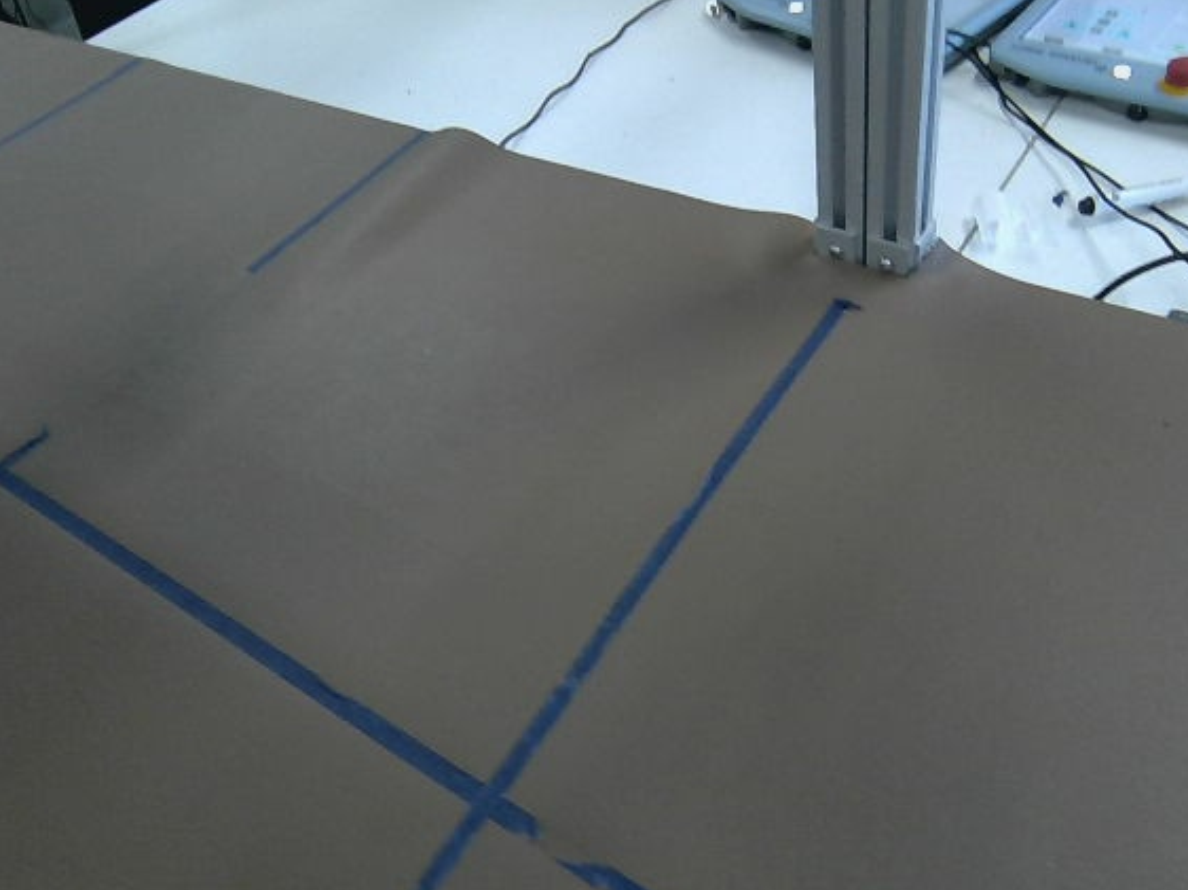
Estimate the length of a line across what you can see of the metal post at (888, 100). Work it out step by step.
True span: about 6.3 cm
Edge pixels: (817, 100), (937, 100)
Apparent span = 937 - 817 = 120 px
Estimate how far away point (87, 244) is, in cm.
75.8
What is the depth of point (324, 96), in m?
1.090
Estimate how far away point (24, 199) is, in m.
0.822
